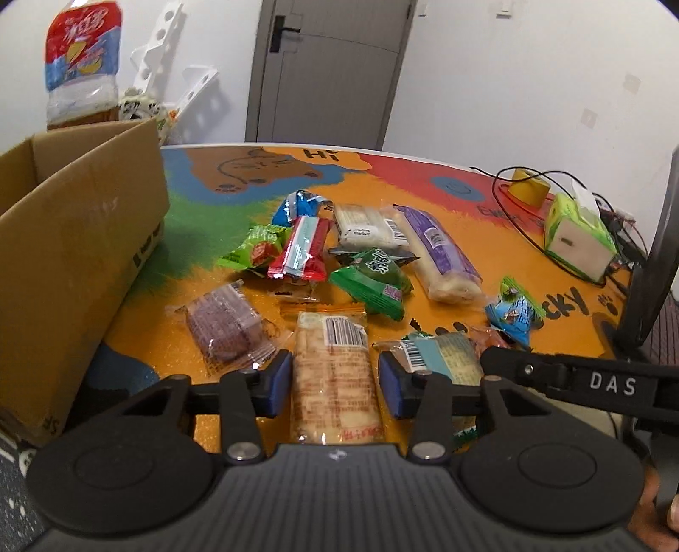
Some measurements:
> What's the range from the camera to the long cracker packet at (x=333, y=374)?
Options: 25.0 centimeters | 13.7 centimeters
13.7 centimeters
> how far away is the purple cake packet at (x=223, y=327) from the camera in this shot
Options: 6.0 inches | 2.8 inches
6.0 inches
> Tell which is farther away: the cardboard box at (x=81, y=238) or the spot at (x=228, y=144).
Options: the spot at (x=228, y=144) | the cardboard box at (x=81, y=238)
the spot at (x=228, y=144)
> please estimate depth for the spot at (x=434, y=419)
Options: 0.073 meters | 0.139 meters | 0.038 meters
0.073 meters
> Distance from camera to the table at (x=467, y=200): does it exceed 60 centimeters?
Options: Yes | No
No
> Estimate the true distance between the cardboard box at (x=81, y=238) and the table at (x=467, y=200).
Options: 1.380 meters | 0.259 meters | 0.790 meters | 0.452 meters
0.452 meters
